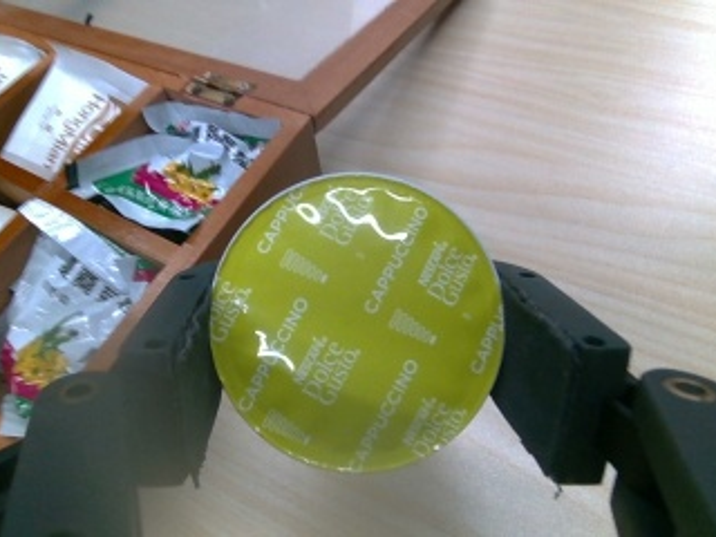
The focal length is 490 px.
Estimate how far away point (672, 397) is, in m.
0.062
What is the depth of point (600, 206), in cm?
18.9
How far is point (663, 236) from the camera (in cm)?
17.9
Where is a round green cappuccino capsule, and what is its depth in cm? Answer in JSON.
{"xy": [354, 325], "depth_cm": 8.4}
